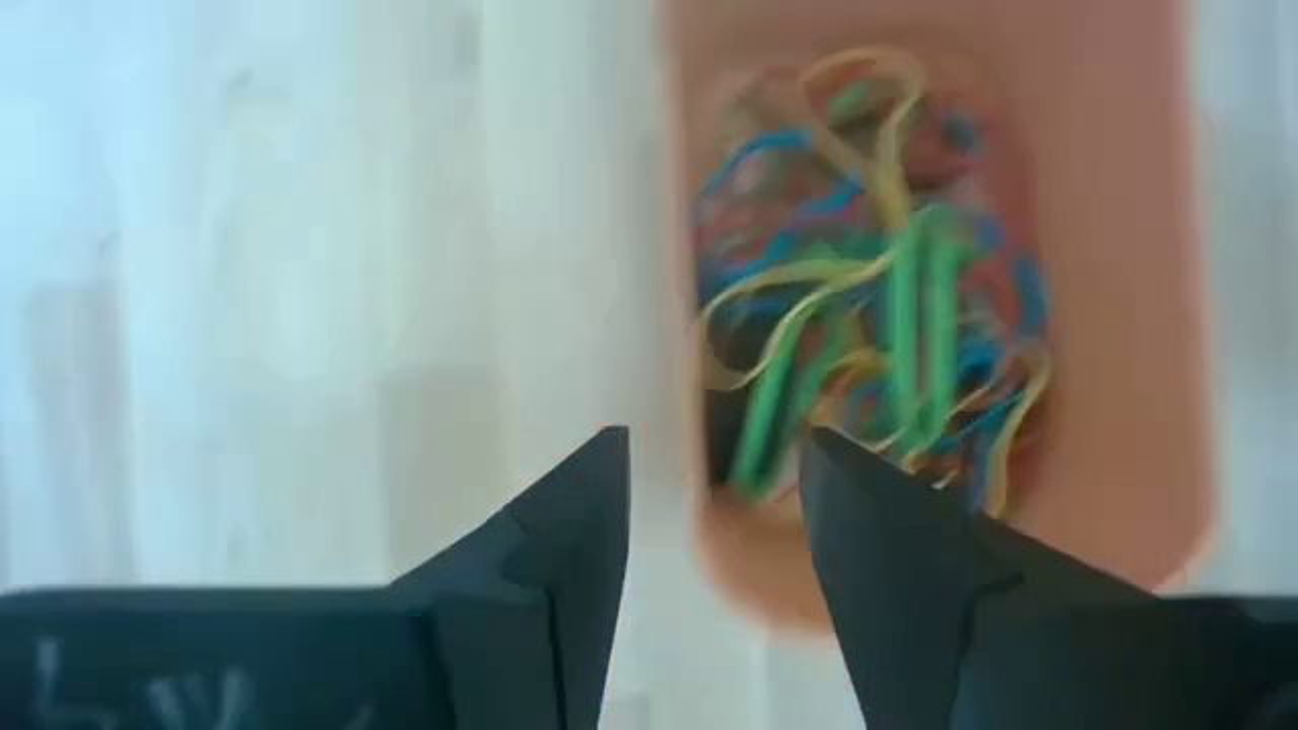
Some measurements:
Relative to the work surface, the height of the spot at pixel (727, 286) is 1.0 inches.
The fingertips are 5.7 inches off the work surface.
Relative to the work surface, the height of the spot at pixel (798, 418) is 0.8 inches.
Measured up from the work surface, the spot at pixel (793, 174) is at 0.7 inches.
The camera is 9.9 inches above the work surface.
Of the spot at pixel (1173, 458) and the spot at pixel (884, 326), the spot at pixel (1173, 458) is higher.
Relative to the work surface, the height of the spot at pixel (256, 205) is 0.0 inches.
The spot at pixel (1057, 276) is 1.6 inches above the work surface.
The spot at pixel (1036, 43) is 2.0 inches above the work surface.
